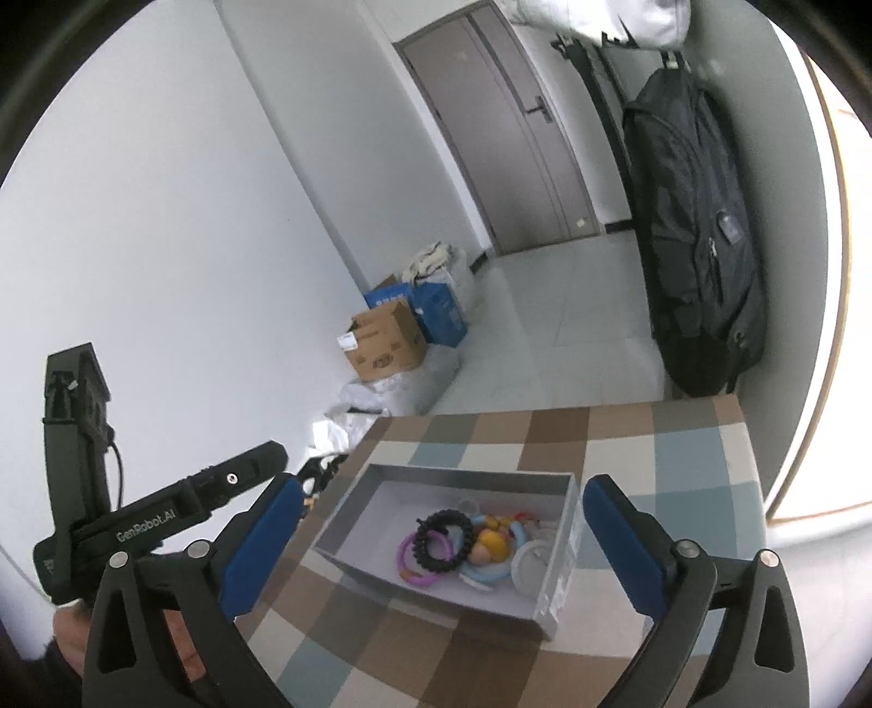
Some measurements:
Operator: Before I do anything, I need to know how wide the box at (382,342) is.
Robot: 29.4 centimeters.
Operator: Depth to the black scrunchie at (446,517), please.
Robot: 24.6 centimeters.
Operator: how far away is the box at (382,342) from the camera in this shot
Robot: 119.2 centimeters.
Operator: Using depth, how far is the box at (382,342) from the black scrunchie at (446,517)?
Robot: 100.1 centimeters.
